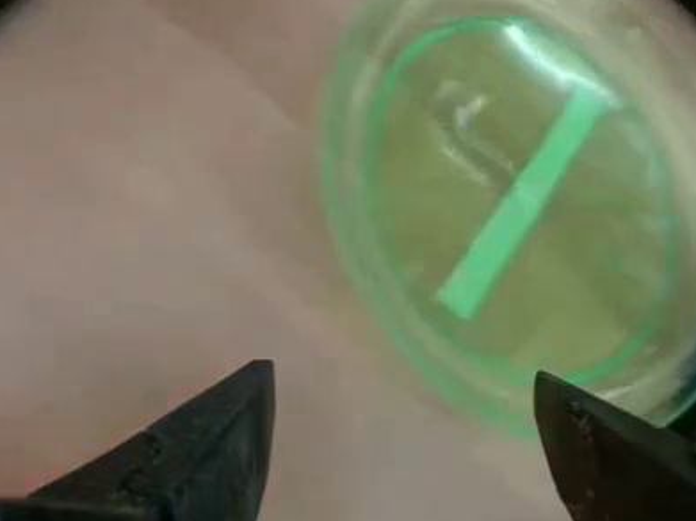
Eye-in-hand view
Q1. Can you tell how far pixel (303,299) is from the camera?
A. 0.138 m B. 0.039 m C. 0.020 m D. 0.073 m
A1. A

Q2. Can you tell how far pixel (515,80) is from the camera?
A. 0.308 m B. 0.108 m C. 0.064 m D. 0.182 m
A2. D

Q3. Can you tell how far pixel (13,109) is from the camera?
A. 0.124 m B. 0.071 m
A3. A

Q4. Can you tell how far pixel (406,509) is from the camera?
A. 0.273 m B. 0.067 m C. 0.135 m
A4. C

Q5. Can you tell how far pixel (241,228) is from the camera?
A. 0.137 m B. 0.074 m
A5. A

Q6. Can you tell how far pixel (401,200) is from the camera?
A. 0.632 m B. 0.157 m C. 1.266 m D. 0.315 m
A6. B

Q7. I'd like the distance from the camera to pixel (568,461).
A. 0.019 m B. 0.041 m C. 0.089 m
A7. C

